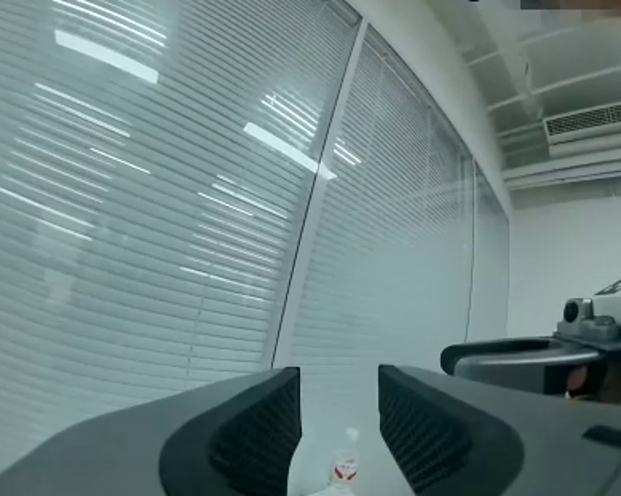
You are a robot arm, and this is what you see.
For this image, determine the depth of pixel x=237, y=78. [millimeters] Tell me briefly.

From where the picture was taken, pixel x=237, y=78 is about 492 mm away.

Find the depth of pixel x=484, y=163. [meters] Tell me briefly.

Along the camera's viewing axis, pixel x=484, y=163 is 1.455 m out.

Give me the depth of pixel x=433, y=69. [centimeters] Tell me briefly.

Pixel x=433, y=69 appears at a camera distance of 108.3 cm.

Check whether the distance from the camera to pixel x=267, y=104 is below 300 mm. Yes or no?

No.

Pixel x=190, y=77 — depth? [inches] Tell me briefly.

In camera coordinates, pixel x=190, y=77 has a depth of 17.0 in.

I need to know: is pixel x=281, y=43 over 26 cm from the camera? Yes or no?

Yes.

